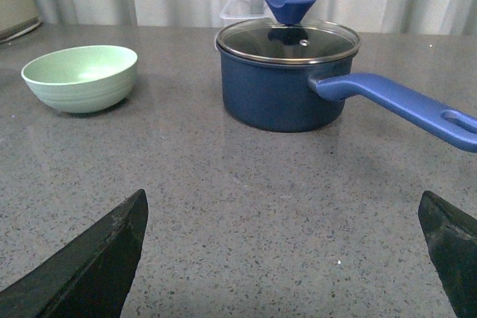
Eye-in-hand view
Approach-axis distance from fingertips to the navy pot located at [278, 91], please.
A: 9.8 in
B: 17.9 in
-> A: 9.8 in
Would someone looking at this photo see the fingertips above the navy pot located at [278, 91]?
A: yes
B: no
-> B: no
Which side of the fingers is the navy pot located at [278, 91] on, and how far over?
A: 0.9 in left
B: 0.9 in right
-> B: 0.9 in right
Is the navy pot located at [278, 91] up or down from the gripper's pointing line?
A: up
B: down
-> B: down
